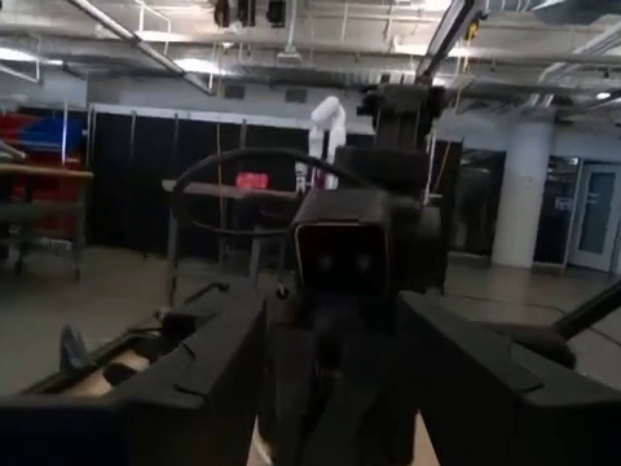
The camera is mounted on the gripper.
(1) Which is nearer to us in this shot, the spot at (25, 22) or the spot at (529, 123)?
Solution: The spot at (25, 22).
(2) Which is closer: the spot at (405, 320), the spot at (30, 228)?
Solution: The spot at (405, 320).
(3) Figure out whether the spot at (512, 92) or the spot at (98, 175) is nearer the camera.
Solution: The spot at (98, 175).
(4) Less than 7 m between the lens and the spot at (86, 294)? (Y/N)
Solution: Y.
(5) how far away is the spot at (30, 228) from the spot at (529, 123)
Solution: Around 5.25 m.
(6) How much distance lies between the spot at (98, 175) and the spot at (405, 320), point to point?
Solution: Around 4.54 m.
